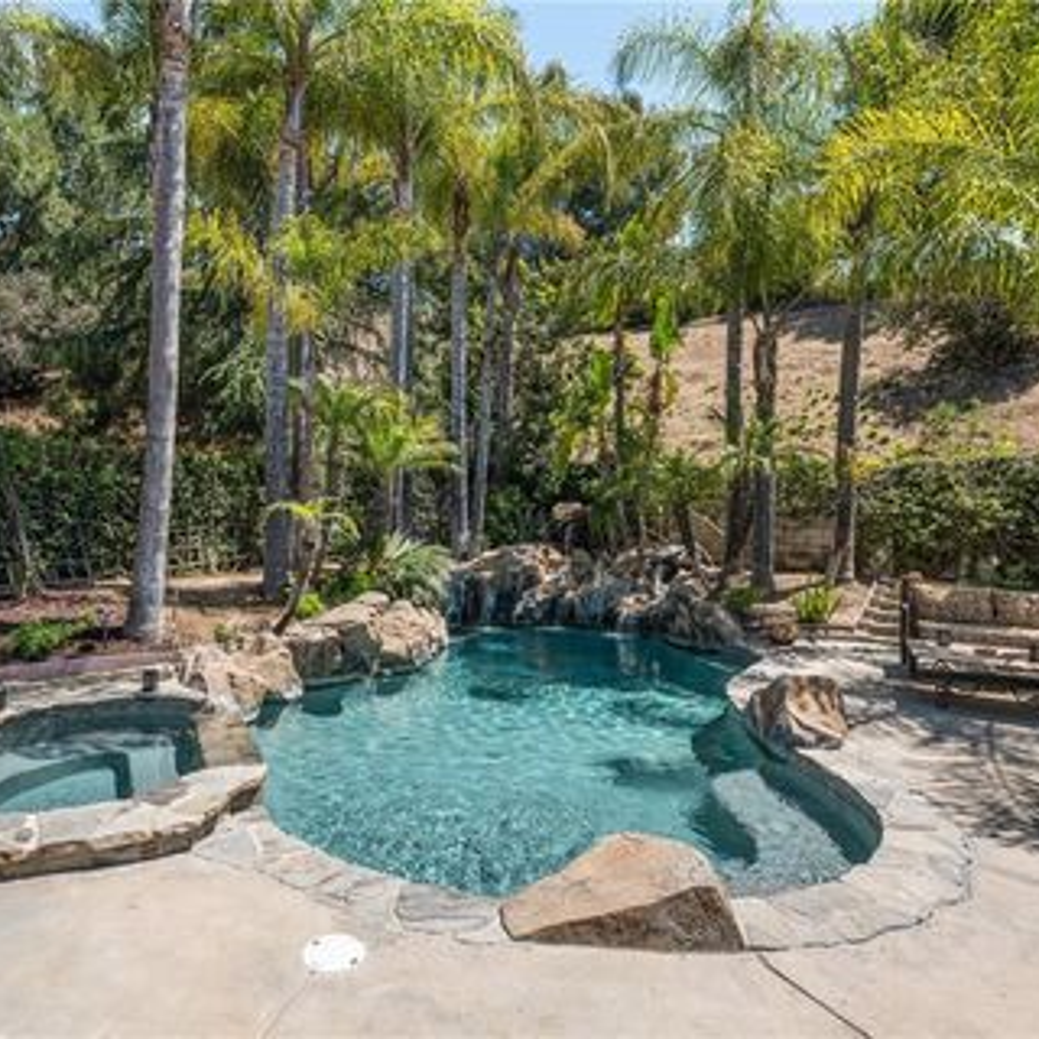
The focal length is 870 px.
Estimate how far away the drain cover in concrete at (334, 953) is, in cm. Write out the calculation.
Opposite edges: (301, 956), (366, 950)
True span ≈ 32.1 cm
Apparent span = √((366 − 301)² + (956 − 950)²) = 65 px
Distance = focal length × true span / apparent span = 870 × 32.1 / 65 = 429.6 cm
